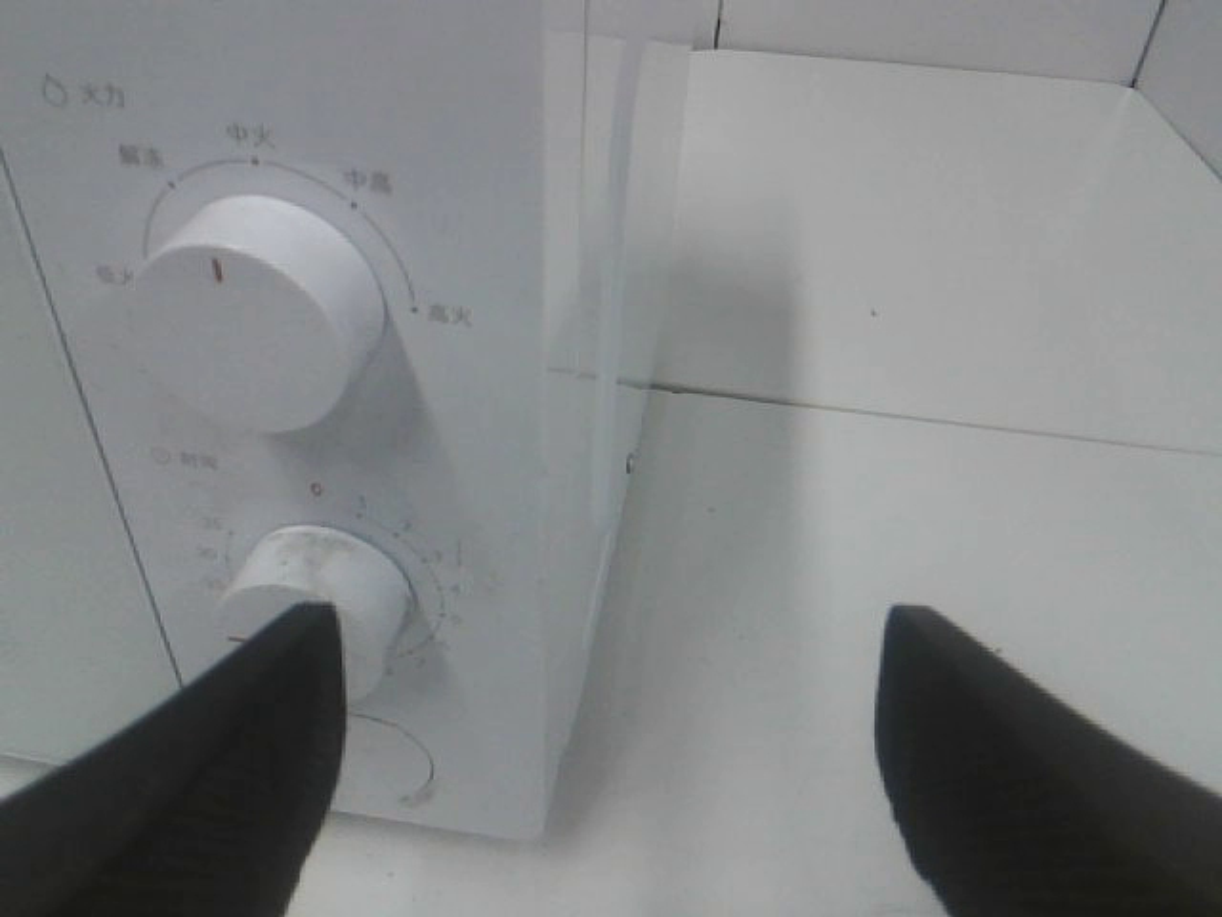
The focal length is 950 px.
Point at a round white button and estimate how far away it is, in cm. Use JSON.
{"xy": [256, 310], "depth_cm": 15.1}
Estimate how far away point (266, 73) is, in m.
0.14
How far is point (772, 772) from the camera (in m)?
0.30
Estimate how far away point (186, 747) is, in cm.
8.2
